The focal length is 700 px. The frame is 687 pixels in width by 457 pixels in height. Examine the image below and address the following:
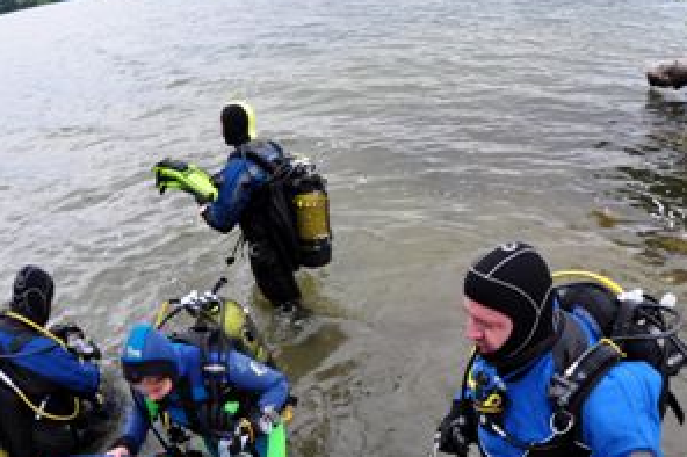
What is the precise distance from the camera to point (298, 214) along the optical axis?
7123 millimetres

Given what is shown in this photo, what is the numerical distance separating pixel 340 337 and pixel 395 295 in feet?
3.31

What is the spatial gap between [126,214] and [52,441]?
21.8 ft

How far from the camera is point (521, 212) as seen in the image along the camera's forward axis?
10243 mm

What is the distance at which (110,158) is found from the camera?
16.2 metres

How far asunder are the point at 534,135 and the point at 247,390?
10246 millimetres

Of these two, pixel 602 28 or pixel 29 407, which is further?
pixel 602 28

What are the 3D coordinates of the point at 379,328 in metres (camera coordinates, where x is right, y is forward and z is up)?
(0.44, 7.86, -1.09)

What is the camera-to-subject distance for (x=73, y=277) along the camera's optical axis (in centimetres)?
1060

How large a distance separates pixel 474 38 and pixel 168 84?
36.5 ft

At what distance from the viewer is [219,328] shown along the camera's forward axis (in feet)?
16.8

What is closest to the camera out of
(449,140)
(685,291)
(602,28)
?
(685,291)

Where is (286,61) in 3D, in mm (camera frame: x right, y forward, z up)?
(-1814, 24668, 5782)

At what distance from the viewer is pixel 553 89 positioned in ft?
57.5

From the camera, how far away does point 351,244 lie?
32.6 ft

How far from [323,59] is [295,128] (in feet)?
28.9

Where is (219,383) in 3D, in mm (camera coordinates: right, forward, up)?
(-779, 4926, -1019)

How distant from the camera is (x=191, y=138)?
16.9 m

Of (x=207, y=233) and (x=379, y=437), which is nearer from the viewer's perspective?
(x=379, y=437)

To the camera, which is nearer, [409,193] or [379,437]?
[379,437]

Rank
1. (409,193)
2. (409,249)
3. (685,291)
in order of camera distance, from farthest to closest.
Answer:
(409,193) > (409,249) > (685,291)

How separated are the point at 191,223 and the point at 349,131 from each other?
16.6 ft

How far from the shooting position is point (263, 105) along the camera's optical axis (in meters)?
18.7
